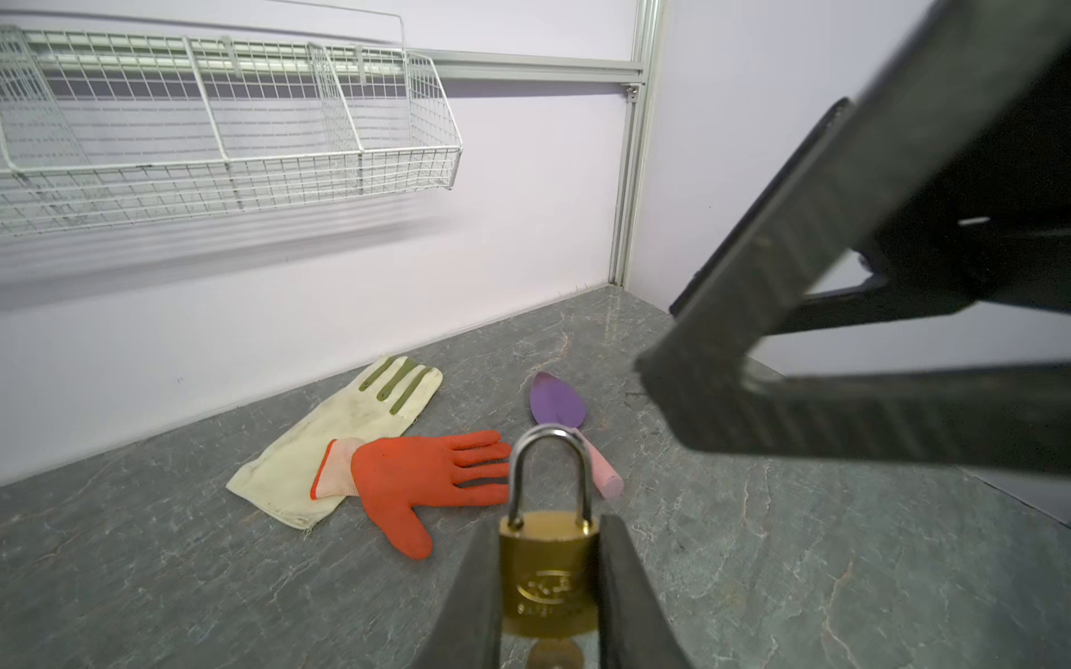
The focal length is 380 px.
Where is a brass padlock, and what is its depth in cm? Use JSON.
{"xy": [548, 551], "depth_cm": 7.9}
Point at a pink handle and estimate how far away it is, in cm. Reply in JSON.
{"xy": [604, 475], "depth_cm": 38.5}
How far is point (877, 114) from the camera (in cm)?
3.8
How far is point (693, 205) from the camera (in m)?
0.709
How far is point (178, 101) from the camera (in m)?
0.386
